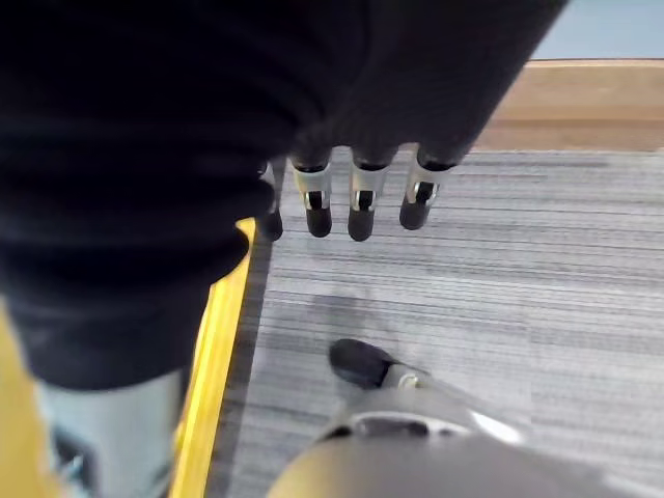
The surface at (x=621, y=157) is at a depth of 63.6 cm.
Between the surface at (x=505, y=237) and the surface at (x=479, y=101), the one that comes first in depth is the surface at (x=479, y=101).
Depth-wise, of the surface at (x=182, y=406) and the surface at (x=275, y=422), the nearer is the surface at (x=182, y=406).
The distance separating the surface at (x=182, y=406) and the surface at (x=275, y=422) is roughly 49.8 cm.
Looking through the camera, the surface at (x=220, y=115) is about 5.2 cm away.
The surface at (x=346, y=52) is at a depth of 5.3 cm.
